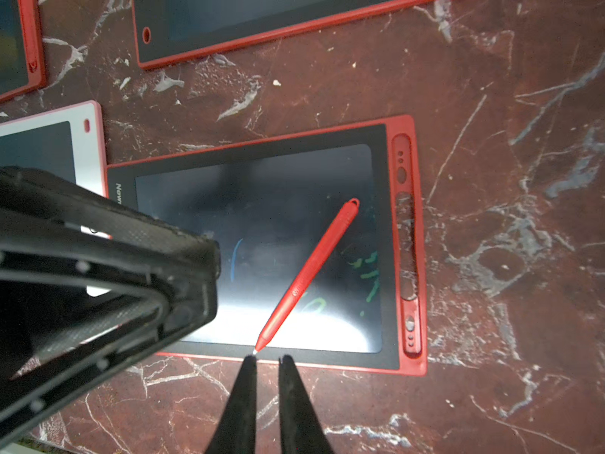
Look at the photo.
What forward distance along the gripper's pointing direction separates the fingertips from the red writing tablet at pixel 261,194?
Approx. 4.0 inches.
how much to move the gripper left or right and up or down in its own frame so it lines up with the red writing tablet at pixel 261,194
It's 0.2 inches left and 1.0 inches up.
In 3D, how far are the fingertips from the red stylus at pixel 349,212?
3.9 inches, roughly.
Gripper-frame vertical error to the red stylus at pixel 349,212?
It's 0.9 inches up in the gripper's frame.
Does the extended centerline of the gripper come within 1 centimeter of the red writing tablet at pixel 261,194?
no
